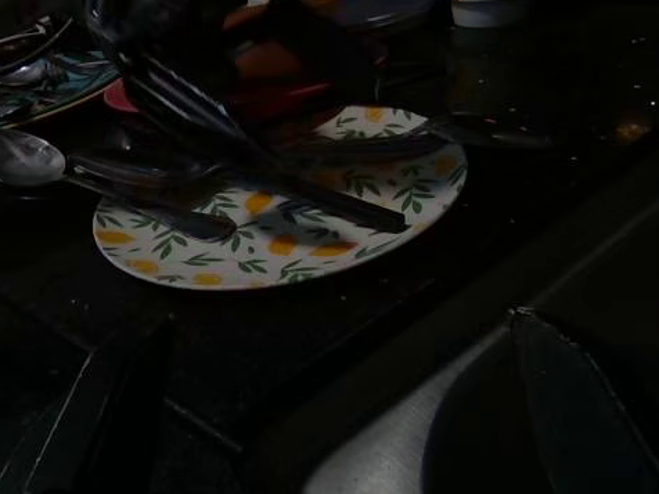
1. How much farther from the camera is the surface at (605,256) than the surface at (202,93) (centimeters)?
Roughly 5.2 centimetres.
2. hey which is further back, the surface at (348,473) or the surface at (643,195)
The surface at (643,195).
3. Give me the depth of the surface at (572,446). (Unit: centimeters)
Roughly 8.7 centimetres.
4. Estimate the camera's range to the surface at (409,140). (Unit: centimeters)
Roughly 29.9 centimetres.
